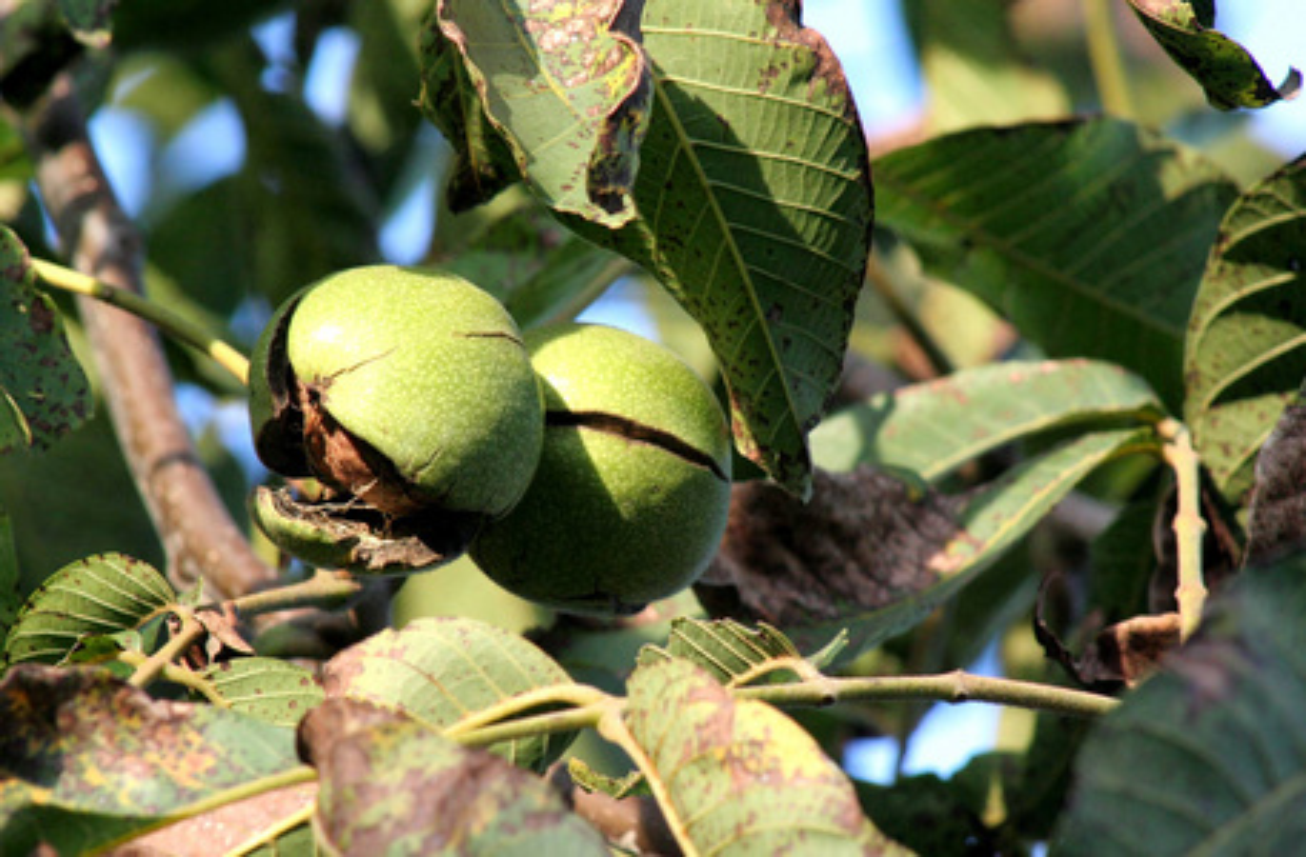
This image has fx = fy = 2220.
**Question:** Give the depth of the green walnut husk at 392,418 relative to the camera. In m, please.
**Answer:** 0.338 metres

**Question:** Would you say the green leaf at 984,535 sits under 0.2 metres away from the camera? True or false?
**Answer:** False

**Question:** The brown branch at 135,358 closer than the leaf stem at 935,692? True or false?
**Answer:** False

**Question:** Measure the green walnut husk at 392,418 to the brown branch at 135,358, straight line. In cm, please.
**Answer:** 15.6 centimetres

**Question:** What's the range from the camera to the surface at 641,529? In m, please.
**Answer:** 0.366 metres

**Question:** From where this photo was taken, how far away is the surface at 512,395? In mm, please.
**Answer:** 345 millimetres

